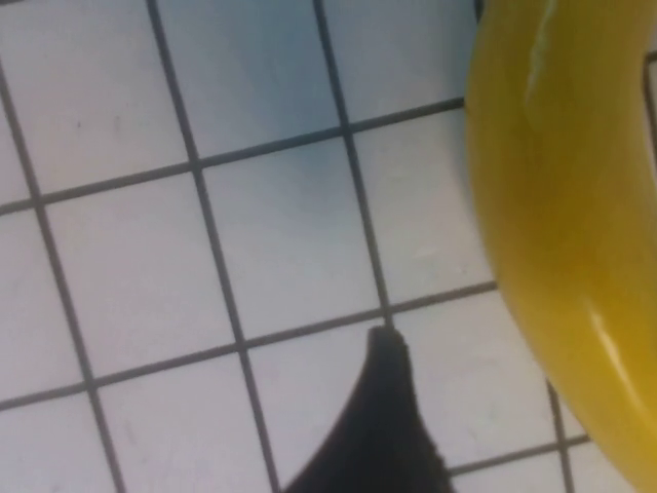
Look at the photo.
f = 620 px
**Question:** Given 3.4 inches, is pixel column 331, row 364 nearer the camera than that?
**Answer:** no

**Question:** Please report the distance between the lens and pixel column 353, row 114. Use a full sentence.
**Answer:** The range from the camera to pixel column 353, row 114 is 6.7 inches.

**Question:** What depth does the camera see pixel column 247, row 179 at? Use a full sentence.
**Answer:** The depth of pixel column 247, row 179 is 6.6 inches.

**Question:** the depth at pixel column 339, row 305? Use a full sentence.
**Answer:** In this image, the depth of pixel column 339, row 305 is roughly 6.8 inches.

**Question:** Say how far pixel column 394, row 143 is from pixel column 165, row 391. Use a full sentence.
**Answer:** A string stretched from pixel column 394, row 143 to pixel column 165, row 391 would measure 3.7 inches.

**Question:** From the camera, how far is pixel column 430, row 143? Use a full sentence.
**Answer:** Along the camera's viewing axis, pixel column 430, row 143 is 6.7 inches out.

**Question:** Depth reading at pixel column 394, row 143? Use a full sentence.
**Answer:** Relative to the camera, pixel column 394, row 143 sits at a depth of 6.7 inches.

